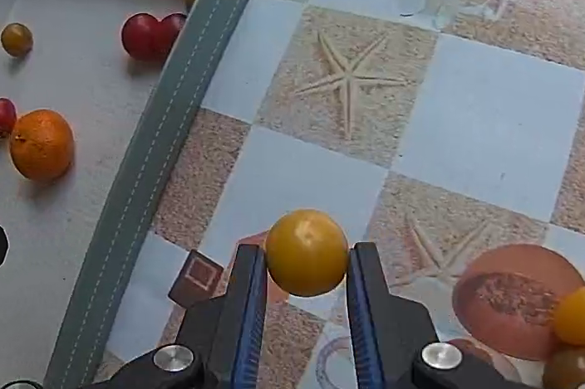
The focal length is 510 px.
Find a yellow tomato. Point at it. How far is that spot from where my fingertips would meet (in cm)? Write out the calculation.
Where the fingertips would meet: pixel (307, 273), depth ≈ 12.9 cm
Yellow tomato: pixel (306, 253), depth ≈ 12.1 cm
Ahead = object depth − fingertip depth = 12.1 − 12.9 = -0.8 cm
Right of the fingertips ≈ 0.0 cm
Down from the fingertips ≈ -0.8 cm
Total distance = √(ahead² + right² + down²) = √((-0.8)² + 0.0² + (-0.8)²) = 1.1 cm
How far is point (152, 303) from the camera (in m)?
0.218
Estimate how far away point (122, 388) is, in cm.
7.0
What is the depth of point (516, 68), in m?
0.194
